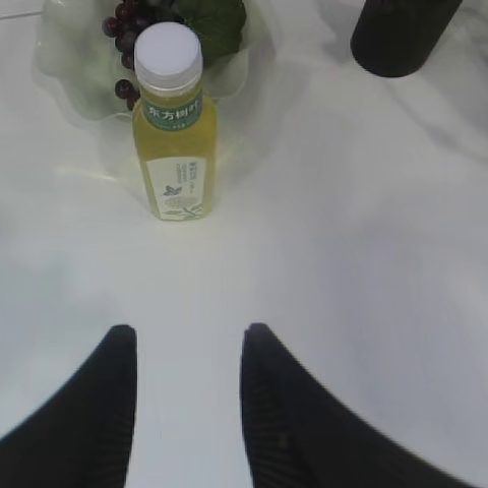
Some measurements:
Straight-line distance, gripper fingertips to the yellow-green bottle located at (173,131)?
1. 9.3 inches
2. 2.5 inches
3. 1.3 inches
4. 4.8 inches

1.

